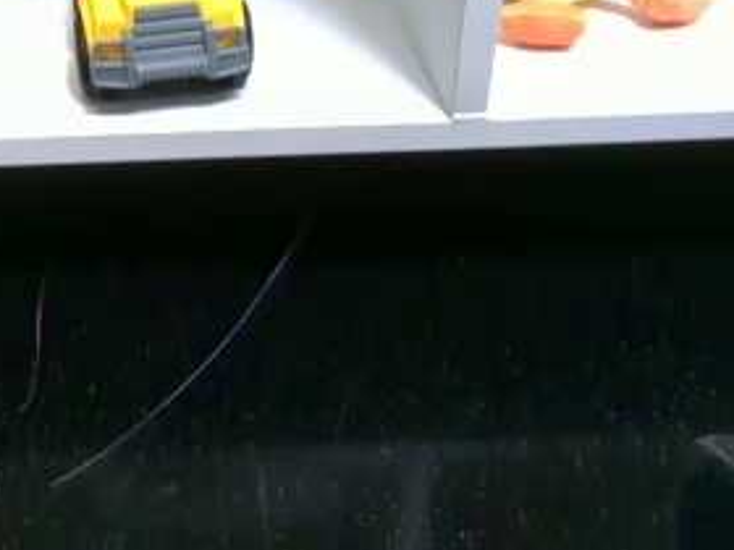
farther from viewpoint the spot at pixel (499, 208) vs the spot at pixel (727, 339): The spot at pixel (499, 208)
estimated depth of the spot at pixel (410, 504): 29.5 cm
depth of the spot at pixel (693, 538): 10.1 cm
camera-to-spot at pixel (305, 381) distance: 33.8 cm
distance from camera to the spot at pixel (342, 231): 42.1 cm
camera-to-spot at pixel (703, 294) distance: 40.8 cm
